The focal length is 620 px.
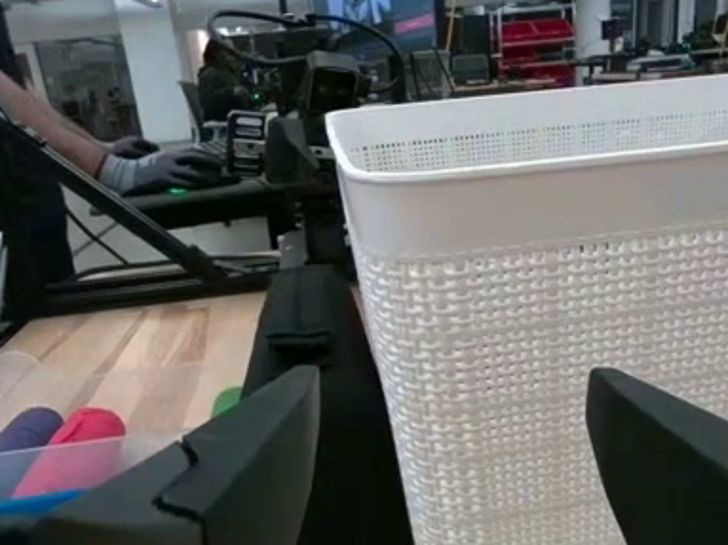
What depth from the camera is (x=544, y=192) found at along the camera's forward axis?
0.537 feet

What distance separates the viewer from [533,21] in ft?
15.676

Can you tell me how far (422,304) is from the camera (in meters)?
0.178

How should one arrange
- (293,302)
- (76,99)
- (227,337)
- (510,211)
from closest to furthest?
(510,211)
(293,302)
(227,337)
(76,99)

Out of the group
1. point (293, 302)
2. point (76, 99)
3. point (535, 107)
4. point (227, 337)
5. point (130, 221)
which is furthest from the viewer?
point (76, 99)

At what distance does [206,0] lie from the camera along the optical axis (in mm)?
5079

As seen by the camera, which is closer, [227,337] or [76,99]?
[227,337]

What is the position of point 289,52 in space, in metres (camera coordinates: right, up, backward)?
(-0.073, 0.218, -0.618)

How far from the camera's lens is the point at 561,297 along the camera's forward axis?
0.583ft

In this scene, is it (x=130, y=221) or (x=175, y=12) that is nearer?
(x=130, y=221)

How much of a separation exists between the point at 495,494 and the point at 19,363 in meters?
0.567

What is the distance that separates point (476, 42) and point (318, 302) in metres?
4.915

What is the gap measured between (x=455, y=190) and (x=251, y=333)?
515mm

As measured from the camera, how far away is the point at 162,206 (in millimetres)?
1094

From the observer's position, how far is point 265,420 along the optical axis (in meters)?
0.083

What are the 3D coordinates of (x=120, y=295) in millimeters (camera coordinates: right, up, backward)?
(-295, -28, -764)

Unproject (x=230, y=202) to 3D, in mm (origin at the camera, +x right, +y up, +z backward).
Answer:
(-242, 128, -1145)

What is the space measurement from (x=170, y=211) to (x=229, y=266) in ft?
1.236

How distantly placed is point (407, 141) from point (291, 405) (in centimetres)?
37.7

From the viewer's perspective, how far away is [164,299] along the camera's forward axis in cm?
76.6

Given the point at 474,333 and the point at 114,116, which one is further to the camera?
the point at 114,116

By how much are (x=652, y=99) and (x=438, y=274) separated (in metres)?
0.360

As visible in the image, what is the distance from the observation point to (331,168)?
0.588 metres
